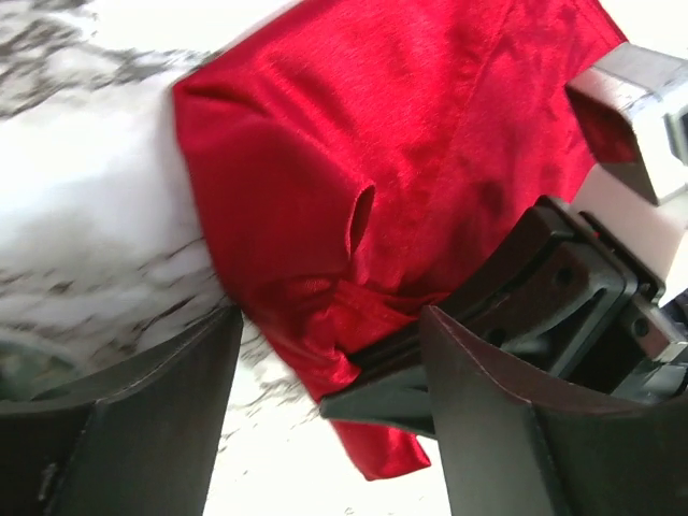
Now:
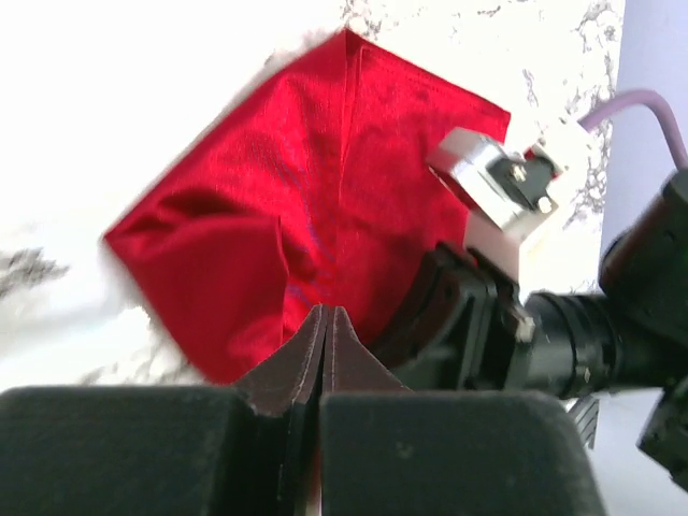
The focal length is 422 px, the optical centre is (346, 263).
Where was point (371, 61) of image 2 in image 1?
out of view
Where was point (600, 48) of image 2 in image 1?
out of view
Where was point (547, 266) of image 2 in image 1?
hidden
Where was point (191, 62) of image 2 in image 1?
out of view
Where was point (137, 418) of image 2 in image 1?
on the gripper
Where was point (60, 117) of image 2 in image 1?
out of view
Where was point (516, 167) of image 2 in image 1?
moved
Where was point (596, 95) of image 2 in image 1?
out of view
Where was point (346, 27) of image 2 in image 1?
out of view
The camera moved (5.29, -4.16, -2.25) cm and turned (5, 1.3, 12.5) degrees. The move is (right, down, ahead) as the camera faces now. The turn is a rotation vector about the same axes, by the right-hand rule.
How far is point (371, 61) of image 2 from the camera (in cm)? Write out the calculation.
Same point in image 1: out of view, so can't triangulate
Estimated depth ≈ 22.1 cm
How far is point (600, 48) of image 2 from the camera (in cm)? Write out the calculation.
Same point in image 1: out of view, so can't triangulate
Estimated depth ≈ 41.8 cm
